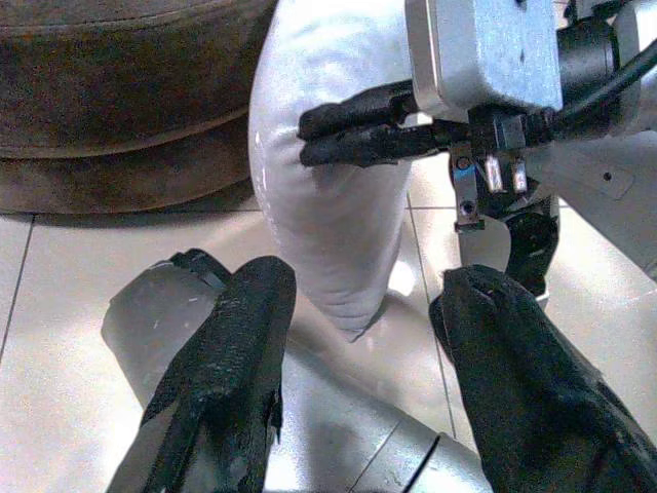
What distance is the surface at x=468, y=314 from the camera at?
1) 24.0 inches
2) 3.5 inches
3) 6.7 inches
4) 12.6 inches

2

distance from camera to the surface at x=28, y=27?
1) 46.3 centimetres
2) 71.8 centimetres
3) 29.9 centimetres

3

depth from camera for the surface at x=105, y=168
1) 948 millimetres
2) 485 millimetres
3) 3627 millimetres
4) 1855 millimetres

2

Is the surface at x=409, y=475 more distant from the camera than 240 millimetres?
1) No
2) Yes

1

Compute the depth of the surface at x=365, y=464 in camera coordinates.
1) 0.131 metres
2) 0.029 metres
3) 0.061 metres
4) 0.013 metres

1

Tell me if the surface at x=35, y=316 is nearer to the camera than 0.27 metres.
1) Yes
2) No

2

